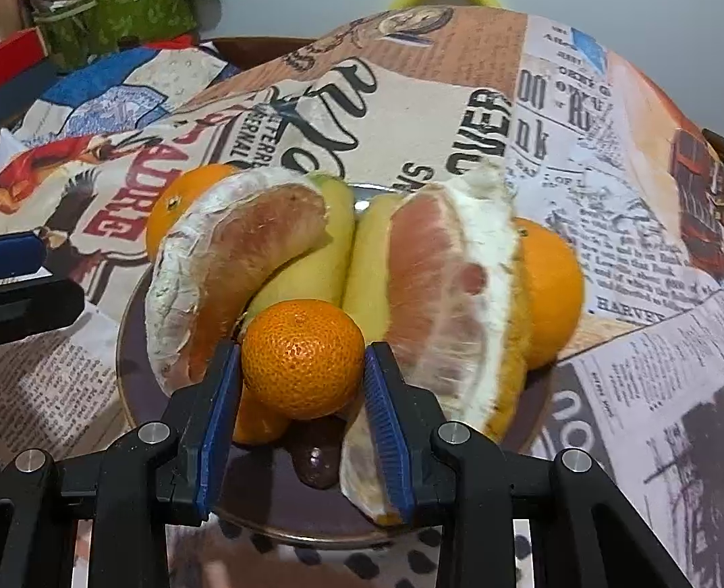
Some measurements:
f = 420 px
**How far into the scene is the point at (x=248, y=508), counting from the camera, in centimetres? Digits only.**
12.4

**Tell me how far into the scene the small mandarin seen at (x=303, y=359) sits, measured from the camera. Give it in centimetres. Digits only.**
11.2

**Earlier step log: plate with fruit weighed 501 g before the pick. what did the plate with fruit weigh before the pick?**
501 g

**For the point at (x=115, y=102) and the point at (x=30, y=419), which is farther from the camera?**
point at (x=115, y=102)

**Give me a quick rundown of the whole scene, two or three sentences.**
A dark plate of fruit sits on a printed cloth, with whole orange citrus, peeled pomelo-like wedges and yellow fruit on it. A black gripper with blue pads has its jaws on either side of a small orange citrus at the front of the plate. Some blue, red and green items are visible at the upper left, with a plain pale wall behind.

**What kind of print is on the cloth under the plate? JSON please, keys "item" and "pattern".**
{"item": "cloth", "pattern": "newspaper-style print with text and pictures"}

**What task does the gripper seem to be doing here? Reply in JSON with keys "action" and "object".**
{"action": "grasping", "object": "small orange citrus fruit"}

